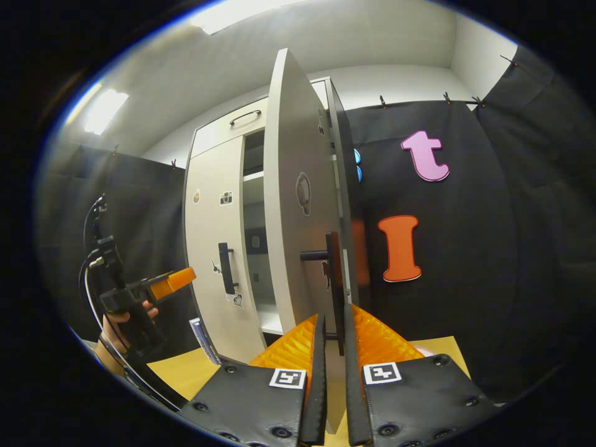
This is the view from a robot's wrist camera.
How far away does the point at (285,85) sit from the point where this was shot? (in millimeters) 172 mm
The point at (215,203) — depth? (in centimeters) 50.0 cm
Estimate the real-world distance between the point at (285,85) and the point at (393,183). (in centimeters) 55.7 cm
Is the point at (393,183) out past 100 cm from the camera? Nope
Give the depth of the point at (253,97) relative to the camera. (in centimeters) 154.2 cm
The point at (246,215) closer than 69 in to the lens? Yep
